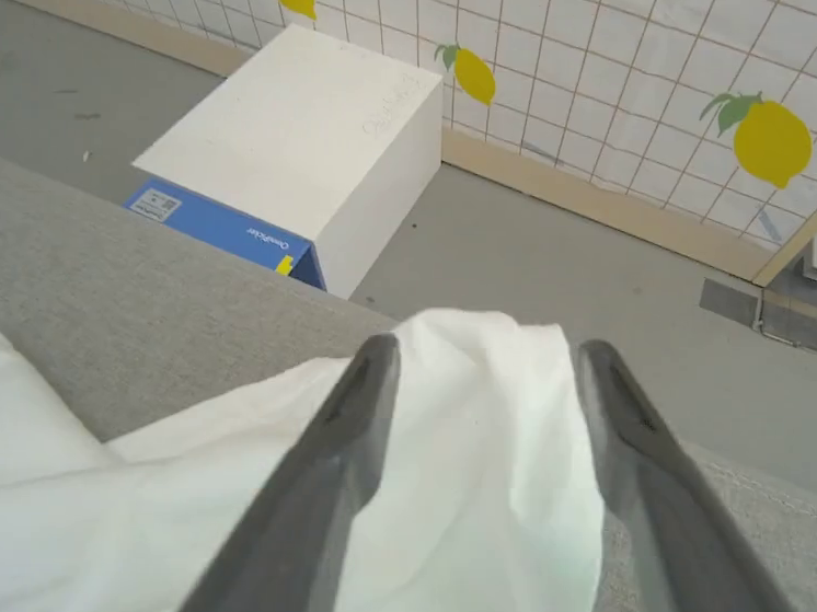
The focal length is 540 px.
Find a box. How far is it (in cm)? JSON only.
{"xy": [296, 163], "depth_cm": 56.5}
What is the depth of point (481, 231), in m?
0.72
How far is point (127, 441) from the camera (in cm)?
18.2
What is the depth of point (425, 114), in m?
0.65
